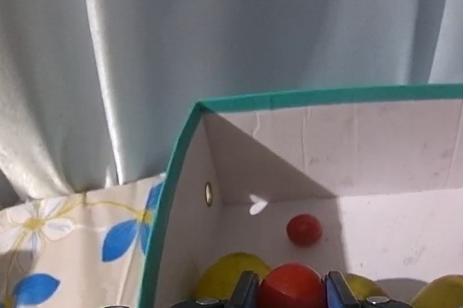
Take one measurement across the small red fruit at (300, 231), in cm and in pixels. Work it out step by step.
Physical span ≈ 2.7 cm
Edge pixels: (287, 236), (321, 224)
Span in the image = √((321 - 287)² + (236 - 224)²) = 36 px
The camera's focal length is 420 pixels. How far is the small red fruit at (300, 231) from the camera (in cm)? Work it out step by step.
Distance from the camera = focal length × physical span / span in the image = 420 × 2.7 / 36 = 31.5 cm
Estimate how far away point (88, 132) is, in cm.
35.8
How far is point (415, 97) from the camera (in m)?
0.303
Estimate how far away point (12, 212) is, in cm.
37.7
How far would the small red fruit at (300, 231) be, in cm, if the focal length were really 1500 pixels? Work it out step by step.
Distance from the camera = focal length × physical span / span in the image = 1500 × 2.7 / 36 = 112.5 cm
